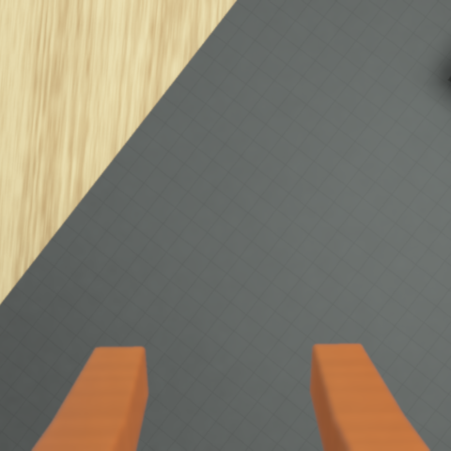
> Please report the distance between the lens and the point at (295,389).
roughly 238 millimeters
> Exercise: find the lateral displacement from the fingertips to the point at (412,381).
right 82 millimeters
> Is the gripper to the left of the point at (295,389) in the image? Reply YES or NO.
YES
> Moving forward 240 millimeters along where it's aimed, does the hand stay short of the point at (412,381)? Reply YES or NO.
NO
